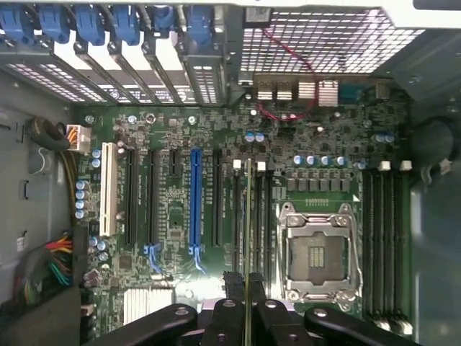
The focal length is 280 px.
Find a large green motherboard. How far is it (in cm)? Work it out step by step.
Position in the image: (320, 233)
Edges: (80, 220), (407, 204)
Apparent size = √((407 − 80)² + (220 − 204)²) = 327 px
True size ≈ 31.5 cm
Distance = focal length × true size / apparent size = 280 × 31.5 / 327 = 27.0 cm
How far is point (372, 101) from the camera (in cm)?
26.7
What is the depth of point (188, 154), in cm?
27.3
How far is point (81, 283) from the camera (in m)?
0.26
